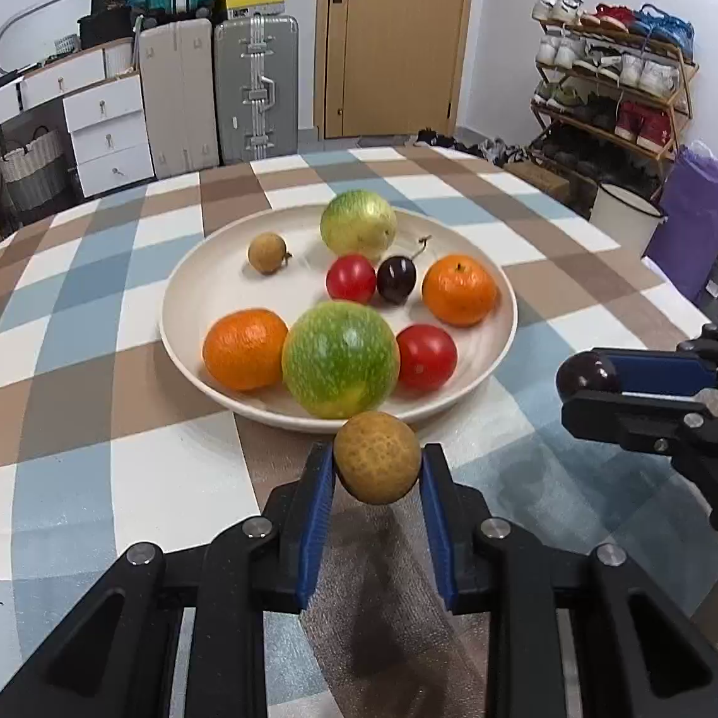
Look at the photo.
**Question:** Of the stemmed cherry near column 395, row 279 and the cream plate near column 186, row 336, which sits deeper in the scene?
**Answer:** The stemmed cherry.

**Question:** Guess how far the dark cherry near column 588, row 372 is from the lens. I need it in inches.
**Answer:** About 5.2 inches.

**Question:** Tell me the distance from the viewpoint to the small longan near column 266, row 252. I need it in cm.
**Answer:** About 28.8 centimeters.

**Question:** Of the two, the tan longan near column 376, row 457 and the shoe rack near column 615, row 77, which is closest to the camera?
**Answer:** The tan longan.

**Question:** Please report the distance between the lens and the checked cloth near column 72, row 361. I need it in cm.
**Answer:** About 22.8 centimeters.

